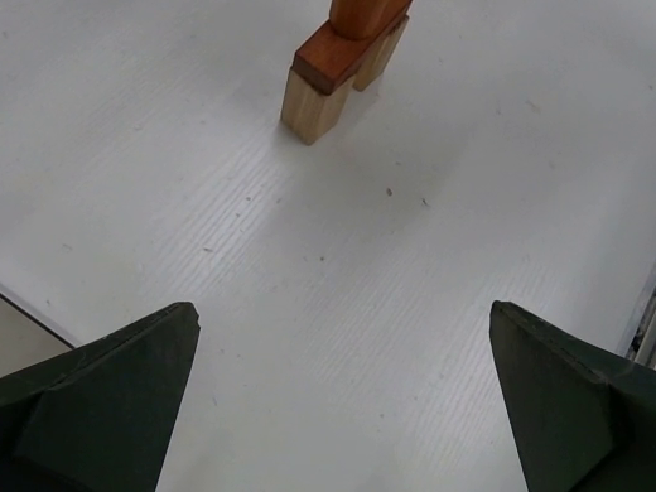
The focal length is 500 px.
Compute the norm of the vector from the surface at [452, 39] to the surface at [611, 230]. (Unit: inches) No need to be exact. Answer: ~8 inches
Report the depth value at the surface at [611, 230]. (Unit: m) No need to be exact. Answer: ~0.38 metres
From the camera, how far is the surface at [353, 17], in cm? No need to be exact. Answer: ~28 centimetres
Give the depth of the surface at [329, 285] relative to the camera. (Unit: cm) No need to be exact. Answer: ~33 centimetres
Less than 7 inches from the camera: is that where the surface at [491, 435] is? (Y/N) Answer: N
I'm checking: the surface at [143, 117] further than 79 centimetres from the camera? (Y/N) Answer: N
